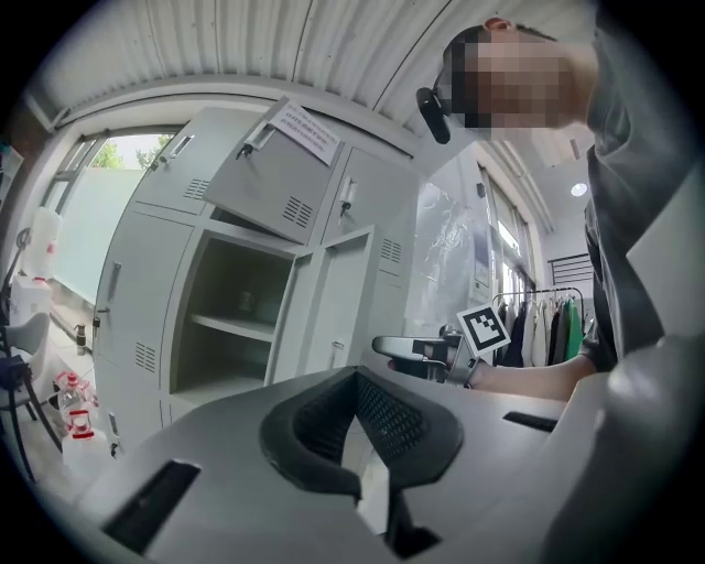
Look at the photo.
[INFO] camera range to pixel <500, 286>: 2147 millimeters
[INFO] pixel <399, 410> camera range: 64 millimeters
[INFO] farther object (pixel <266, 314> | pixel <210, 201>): Pixel <266, 314>
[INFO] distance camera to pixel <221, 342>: 582 millimeters
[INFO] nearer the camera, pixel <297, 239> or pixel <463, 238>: Pixel <297, 239>
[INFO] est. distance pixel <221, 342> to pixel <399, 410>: 796 millimeters
